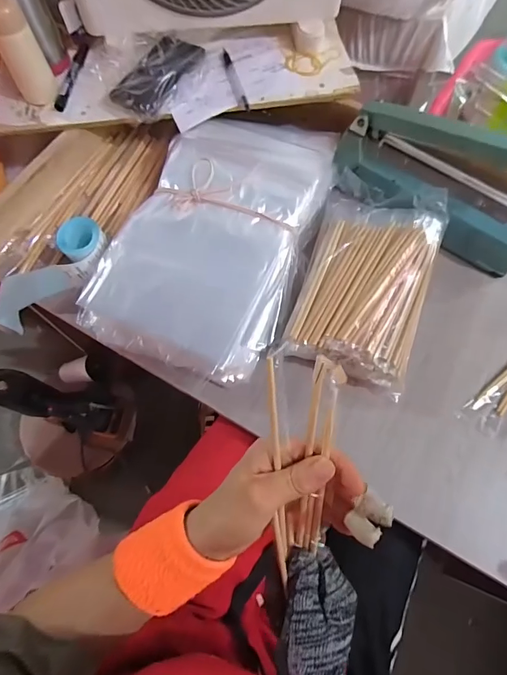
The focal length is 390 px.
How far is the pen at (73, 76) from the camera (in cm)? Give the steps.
Opposite edges: (86, 41), (57, 111)
Actual span across the view: about 11.5 cm
Span in the image = sqrt((86 - 57)^2 + (111 - 41)^2) = 76 px
Distance = focal length * actual span / span in the image = 390 * 11.5 / 76 = 59.0 cm
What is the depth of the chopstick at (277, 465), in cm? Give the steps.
Opposite edges: (269, 358), (284, 588)
Actual span across the view: about 16.2 cm
Span in the image = sqrt((284 - 269)^2 + (588 - 358)^2) = 230 px
Distance = focal length * actual span / span in the image = 390 * 16.2 / 230 = 27.5 cm
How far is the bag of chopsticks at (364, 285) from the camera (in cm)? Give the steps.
Opposite edges: (436, 188), (381, 391)
Actual span across the view: about 28.3 cm
Span in the image = sqrt((436 - 381)^2 + (391 - 188)^2) = 210 px
Distance = focal length * actual span / span in the image = 390 * 28.3 / 210 = 52.6 cm
